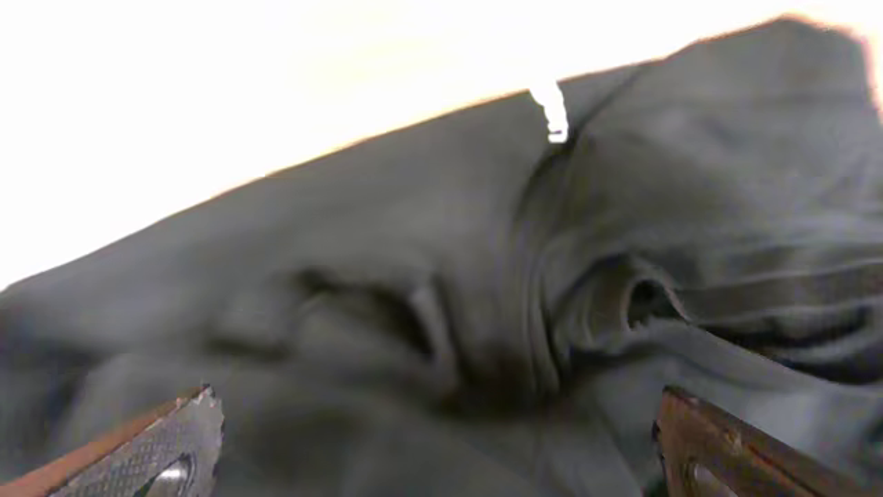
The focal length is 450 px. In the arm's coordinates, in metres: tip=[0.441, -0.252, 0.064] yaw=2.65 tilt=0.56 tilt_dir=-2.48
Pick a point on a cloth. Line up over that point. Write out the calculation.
Cloth: pixel (439, 303)
Going straight down, the gripper lands at: (392, 351)
Error right in the image ≈ 0.017 m
Error up in the image ≈ 0.017 m
Image right, in the arm's axes = (cos(yaw), sin(yaw)) = (cos(2.65), sin(2.65)) = (-0.882, 0.472)
Image up, in the arm's axes = (-sin(yaw), cos(yaw)) = (-0.472, -0.882)
Move = error right × image right + error up × image up = 0.017 × (-0.882, 0.472) + 0.017 × (-0.472, -0.882) = (-0.023, -0.007) m
New position = tip + move = (0.441, -0.252) + (-0.023, -0.007) = (0.418, -0.259) m
Length of the move = √((-0.023)² + (-0.007)²) = 0.024 m
Lined up before the move (within 0.02 m)? 0.024 ≥ 0.02, so no
